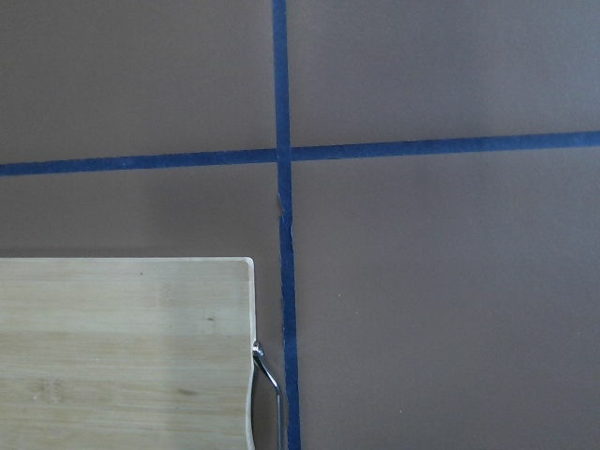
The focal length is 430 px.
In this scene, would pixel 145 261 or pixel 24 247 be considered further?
pixel 24 247

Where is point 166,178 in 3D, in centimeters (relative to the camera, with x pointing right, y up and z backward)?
(-10.1, 3.4, -32.5)

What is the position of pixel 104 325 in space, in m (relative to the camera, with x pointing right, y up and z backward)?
(-0.146, -0.076, -0.321)

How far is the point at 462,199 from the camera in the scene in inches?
11.93

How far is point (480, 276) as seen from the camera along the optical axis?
305 millimetres

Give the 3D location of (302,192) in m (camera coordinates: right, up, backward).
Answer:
(0.001, 0.022, -0.315)

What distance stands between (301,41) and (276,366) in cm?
23.7

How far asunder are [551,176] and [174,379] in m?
0.302

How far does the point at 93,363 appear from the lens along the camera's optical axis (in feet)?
1.062

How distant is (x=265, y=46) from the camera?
12.29 inches

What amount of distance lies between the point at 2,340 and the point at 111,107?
0.197m

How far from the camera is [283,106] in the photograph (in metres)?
0.313

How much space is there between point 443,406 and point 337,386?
7.7 cm

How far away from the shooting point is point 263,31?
312 millimetres

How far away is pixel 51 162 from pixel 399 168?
0.870 ft

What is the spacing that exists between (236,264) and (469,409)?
19.6 centimetres

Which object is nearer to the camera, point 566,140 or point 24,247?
point 566,140

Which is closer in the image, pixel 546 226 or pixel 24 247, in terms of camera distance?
pixel 546 226

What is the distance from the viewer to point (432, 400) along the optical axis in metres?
0.313

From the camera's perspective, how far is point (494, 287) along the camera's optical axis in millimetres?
304

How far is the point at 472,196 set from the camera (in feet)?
0.991
